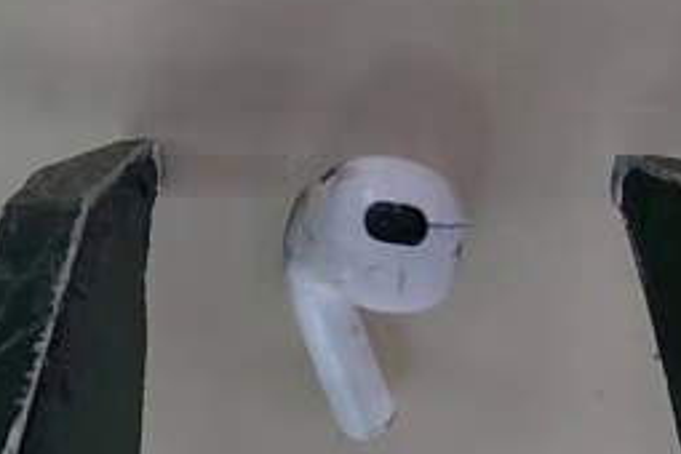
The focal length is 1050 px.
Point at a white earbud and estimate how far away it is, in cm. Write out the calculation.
Position in the image: (375, 228)
Endpoints: (317, 370), (409, 162)
Apparent size = sqrt((409 - 317)**2 + (370 - 162)**2) = 227 px
True size ~ 2.4 cm
Distance from the camera = focal length * true size / apparent size = 1050 * 2.4 / 227 = 11.1 cm
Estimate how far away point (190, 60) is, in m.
0.102
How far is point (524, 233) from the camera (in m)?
0.108
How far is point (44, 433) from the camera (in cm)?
6.4
